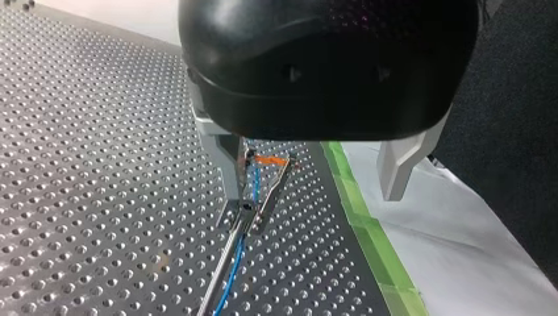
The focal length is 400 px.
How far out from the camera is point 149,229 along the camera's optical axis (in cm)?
38.0

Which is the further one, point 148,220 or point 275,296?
point 148,220

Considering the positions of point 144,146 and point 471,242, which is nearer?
point 144,146

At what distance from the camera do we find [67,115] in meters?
0.48

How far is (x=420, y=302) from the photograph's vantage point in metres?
0.44

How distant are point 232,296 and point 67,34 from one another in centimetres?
55.9

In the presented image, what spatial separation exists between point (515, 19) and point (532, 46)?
0.07m

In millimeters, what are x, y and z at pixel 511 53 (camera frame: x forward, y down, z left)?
(775, -227, -440)

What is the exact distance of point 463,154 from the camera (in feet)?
2.77

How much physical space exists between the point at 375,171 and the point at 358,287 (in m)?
0.30

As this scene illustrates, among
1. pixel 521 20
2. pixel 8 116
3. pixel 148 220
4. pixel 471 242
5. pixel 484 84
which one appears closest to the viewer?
pixel 148 220

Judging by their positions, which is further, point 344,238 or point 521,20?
point 521,20

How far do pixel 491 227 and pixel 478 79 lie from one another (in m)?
0.32

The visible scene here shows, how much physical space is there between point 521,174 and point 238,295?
614mm

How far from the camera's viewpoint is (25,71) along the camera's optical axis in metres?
0.53

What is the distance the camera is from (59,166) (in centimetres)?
40.6

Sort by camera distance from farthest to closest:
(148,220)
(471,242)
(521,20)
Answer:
(521,20) > (471,242) > (148,220)

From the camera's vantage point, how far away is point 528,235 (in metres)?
0.68

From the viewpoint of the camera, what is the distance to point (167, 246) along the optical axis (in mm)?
371

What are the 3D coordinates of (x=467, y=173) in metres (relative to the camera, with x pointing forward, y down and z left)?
(0.836, 0.005, -0.384)

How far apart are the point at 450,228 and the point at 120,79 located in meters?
0.55

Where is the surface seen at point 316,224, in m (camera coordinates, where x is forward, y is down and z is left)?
(0.484, 0.065, -0.040)

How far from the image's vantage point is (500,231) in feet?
2.27
